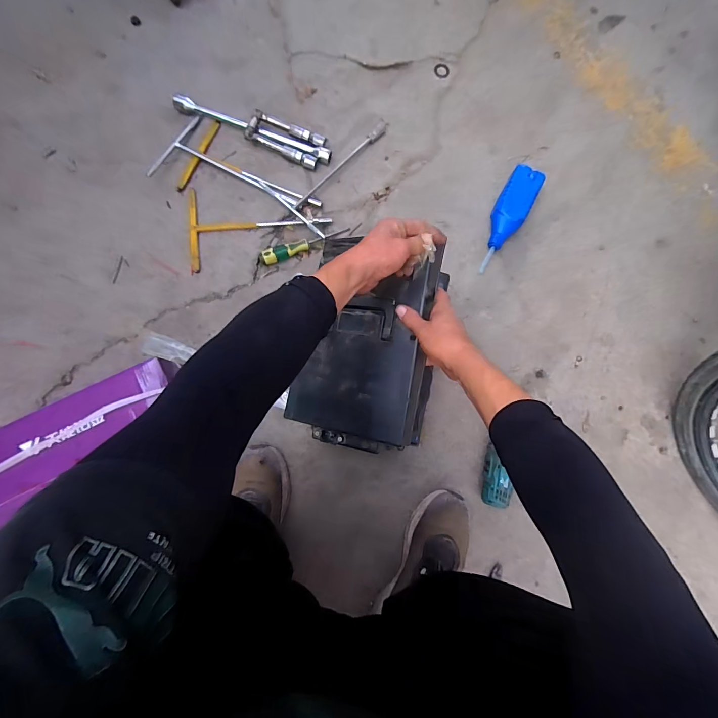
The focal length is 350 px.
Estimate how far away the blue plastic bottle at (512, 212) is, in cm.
73.8
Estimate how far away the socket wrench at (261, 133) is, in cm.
73.9
